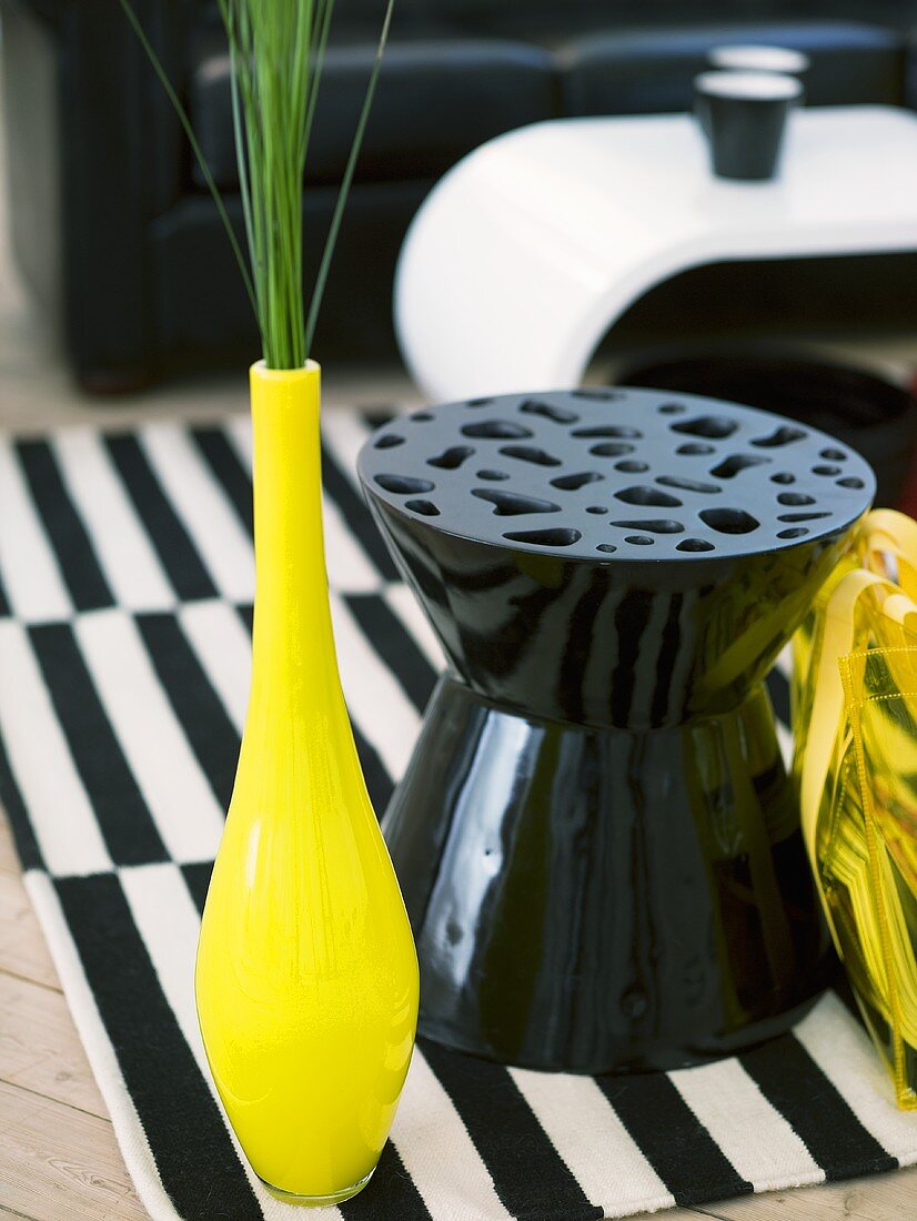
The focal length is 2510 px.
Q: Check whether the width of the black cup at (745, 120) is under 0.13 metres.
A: Yes
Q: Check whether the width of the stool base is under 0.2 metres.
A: No
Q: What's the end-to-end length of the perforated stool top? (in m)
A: 0.40
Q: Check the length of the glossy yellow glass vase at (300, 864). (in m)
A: 0.56
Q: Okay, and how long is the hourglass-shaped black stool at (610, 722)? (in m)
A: 0.52
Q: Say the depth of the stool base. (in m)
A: 1.92
